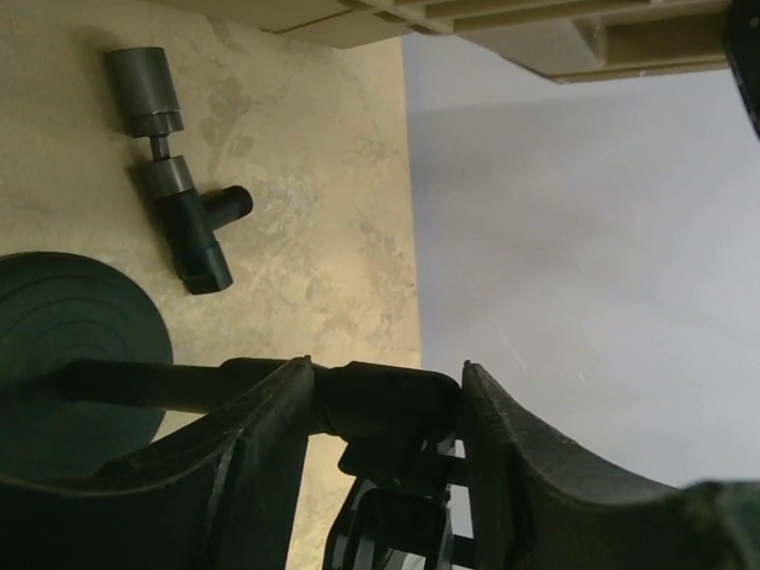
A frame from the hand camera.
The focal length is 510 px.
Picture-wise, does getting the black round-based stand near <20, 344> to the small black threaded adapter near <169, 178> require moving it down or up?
up
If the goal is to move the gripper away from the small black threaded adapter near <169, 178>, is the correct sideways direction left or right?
right
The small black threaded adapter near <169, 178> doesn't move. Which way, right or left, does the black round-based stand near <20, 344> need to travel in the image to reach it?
right
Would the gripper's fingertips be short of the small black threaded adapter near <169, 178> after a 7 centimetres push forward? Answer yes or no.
yes
